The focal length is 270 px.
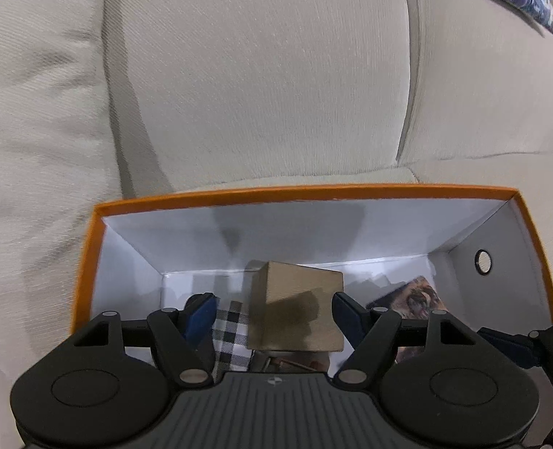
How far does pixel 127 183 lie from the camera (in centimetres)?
27.0

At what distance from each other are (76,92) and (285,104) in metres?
0.192

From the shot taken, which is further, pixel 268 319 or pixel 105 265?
pixel 268 319

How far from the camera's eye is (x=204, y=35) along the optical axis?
192mm

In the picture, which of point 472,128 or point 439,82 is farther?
point 472,128

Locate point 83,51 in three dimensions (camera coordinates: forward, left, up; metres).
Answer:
(0.126, 0.140, 0.128)

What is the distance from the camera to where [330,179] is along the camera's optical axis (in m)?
0.320

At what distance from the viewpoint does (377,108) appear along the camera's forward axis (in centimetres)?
27.0

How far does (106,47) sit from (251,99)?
0.158m

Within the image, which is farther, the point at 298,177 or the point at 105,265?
the point at 298,177

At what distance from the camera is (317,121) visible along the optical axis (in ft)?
0.886

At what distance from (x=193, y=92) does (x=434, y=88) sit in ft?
0.911

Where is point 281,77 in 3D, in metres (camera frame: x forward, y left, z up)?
(0.232, -0.005, 0.142)

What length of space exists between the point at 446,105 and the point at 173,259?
362mm

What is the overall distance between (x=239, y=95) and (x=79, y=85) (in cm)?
14.8

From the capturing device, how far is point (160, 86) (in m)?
0.211

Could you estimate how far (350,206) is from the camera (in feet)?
0.479

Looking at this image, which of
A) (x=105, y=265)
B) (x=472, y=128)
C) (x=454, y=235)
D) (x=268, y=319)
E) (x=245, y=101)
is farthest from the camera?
(x=472, y=128)

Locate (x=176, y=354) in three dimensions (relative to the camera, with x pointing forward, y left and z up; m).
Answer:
(0.068, 0.029, -0.038)

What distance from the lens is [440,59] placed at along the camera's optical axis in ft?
0.767

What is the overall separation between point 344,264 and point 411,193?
102 millimetres

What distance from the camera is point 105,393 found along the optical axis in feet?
0.145

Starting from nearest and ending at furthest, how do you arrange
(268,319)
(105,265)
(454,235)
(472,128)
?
(105,265) → (268,319) → (454,235) → (472,128)
